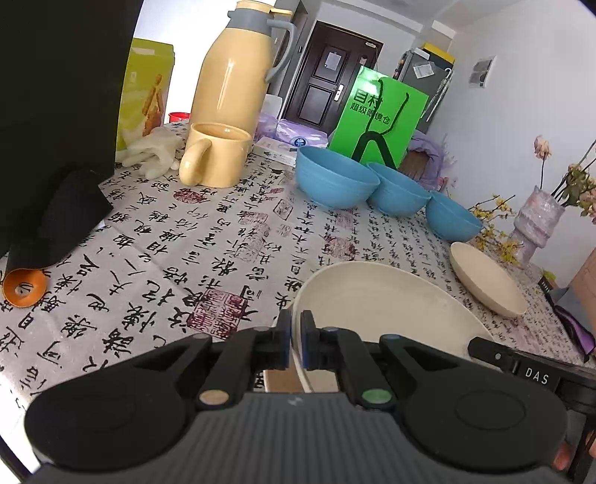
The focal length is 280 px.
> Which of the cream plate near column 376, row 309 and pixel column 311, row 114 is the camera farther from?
pixel column 311, row 114
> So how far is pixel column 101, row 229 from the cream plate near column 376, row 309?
27.3 cm
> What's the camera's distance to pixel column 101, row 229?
23.3 cm
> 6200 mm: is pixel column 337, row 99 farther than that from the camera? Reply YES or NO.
NO
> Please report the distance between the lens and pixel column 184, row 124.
60.7 cm
